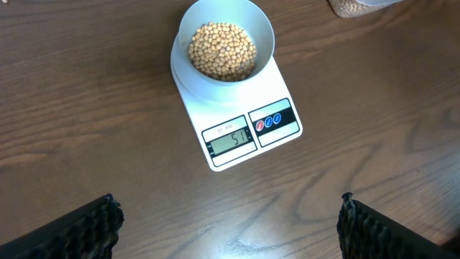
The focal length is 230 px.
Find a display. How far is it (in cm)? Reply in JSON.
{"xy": [232, 140], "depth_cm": 33.6}
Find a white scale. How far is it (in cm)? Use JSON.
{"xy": [243, 115], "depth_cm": 33.9}
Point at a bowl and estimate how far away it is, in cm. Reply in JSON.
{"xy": [238, 13], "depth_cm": 31.6}
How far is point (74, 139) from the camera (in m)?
0.320
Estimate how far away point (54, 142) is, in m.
0.316
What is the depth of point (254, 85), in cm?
34.5
